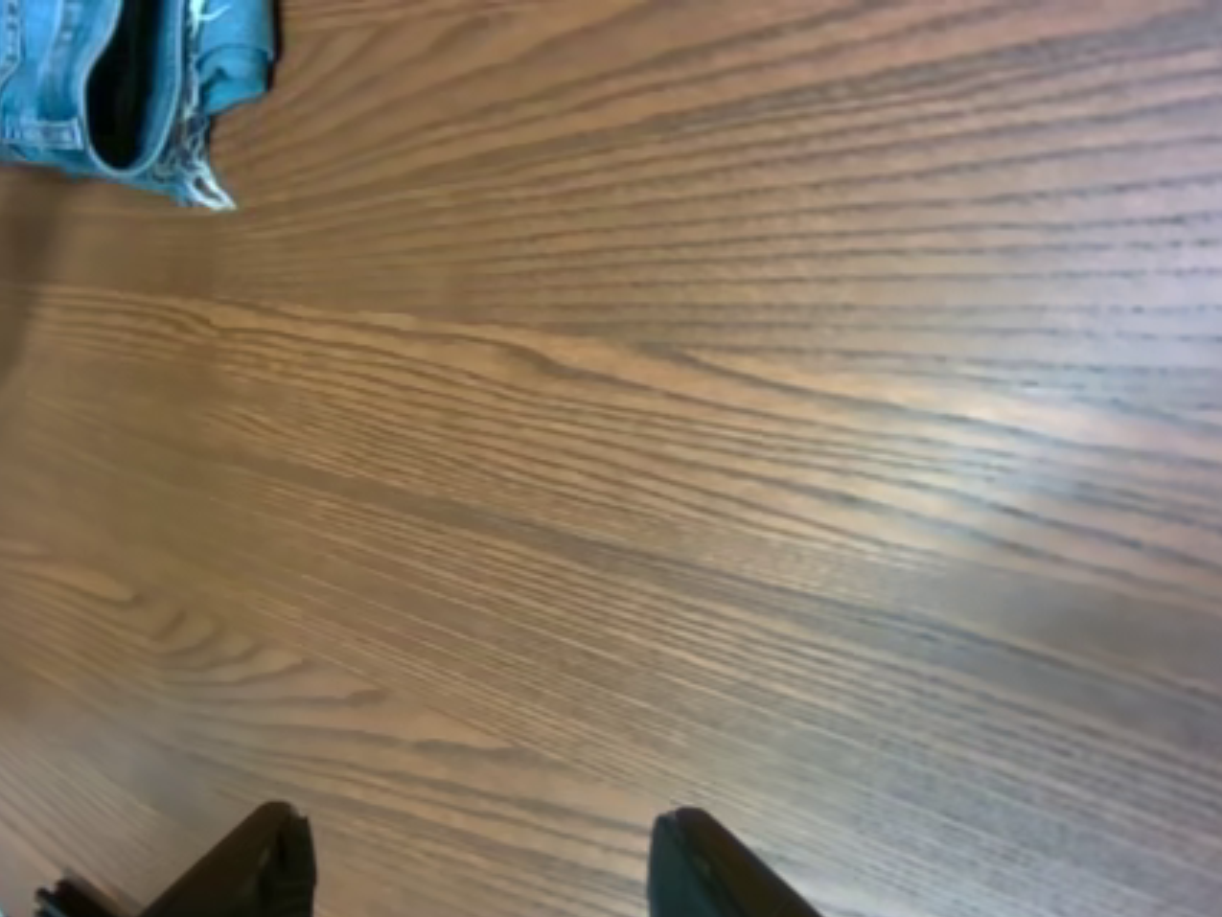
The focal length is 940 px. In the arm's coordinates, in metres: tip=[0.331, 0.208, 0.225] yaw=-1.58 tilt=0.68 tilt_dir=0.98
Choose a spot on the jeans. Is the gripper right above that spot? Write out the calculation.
Jeans: at (99, 70)
Where the gripper would land: (904, 578)
Error right in the picture ≈ -0.333 m
Error up in the picture ≈ 0.209 m
Picture right, in the arm's axes = (cos(yaw), sin(yaw)) = (cos(-1.58), sin(-1.58)) = (-0.009, -1.000)
Picture up, in the arm's axes = (-sin(yaw), cos(yaw)) = (1.000, -0.009)
Move = error right × picture right + error up × picture up = -0.333 × (-0.009, -1.000) + 0.209 × (1.000, -0.009) = (0.212, 0.331) m
New position = tip + move = (0.331, 0.208) + (0.212, 0.331) = (0.543, 0.539) m
Distance to move = √(0.212² + 0.331²) = 0.393 m
Lined up (within 0.02 m)? 0.393 ≥ 0.02, so no
